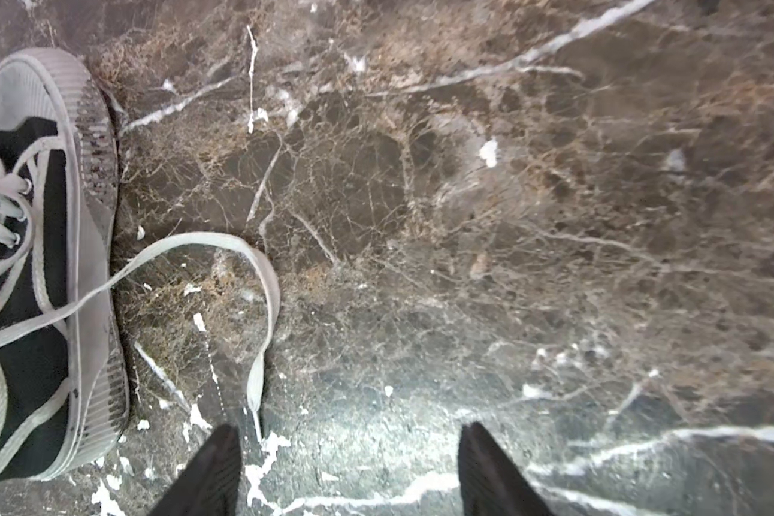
<question>Assume the sneaker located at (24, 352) stays where it is. Does the gripper need to move right to align with it?</question>
<answer>No</answer>
<question>Determine whether a 0.04 m forward translation of the gripper moves the fingertips beyond the point level with the sneaker.</question>
<answer>No</answer>
